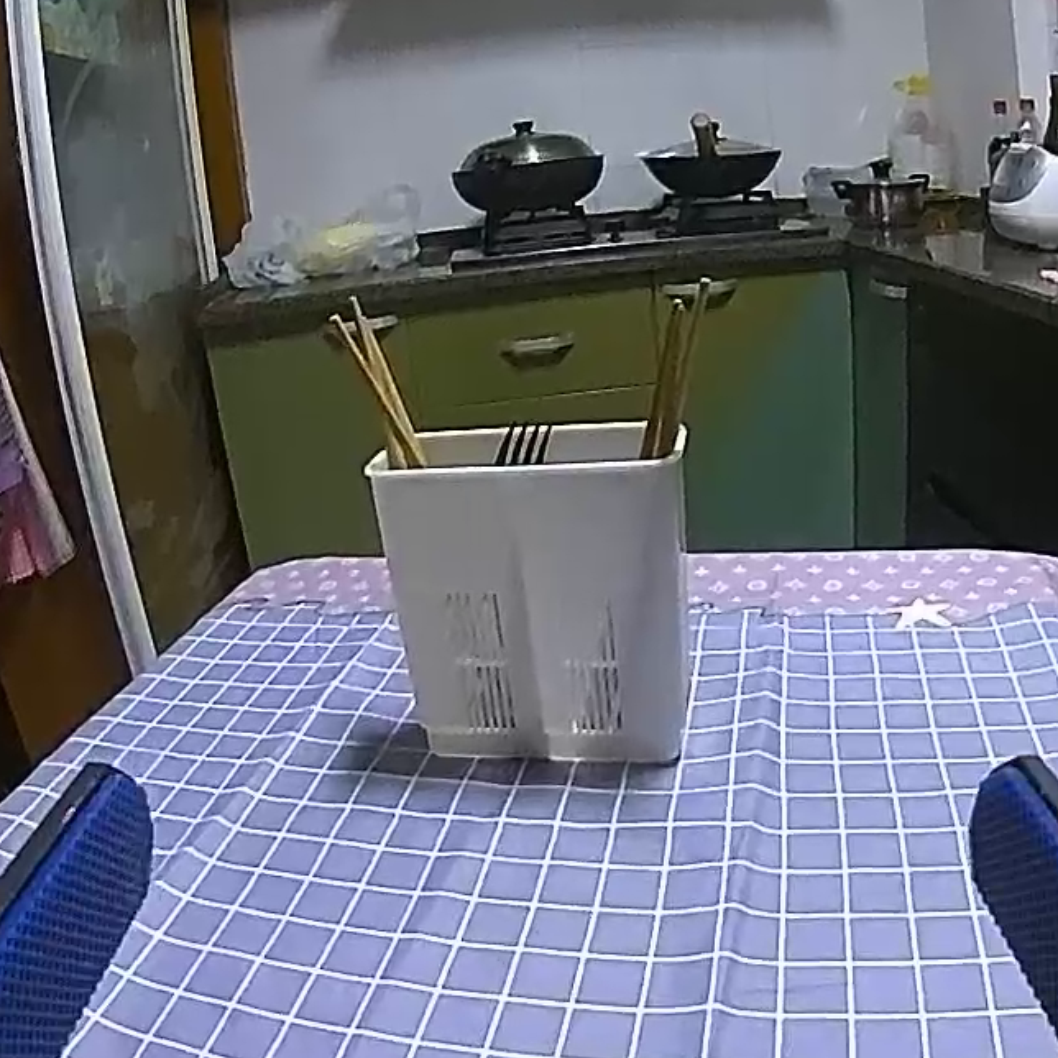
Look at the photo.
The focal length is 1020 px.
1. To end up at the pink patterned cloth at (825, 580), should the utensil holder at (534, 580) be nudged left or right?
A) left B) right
B
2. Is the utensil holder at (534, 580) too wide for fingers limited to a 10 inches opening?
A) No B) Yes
A
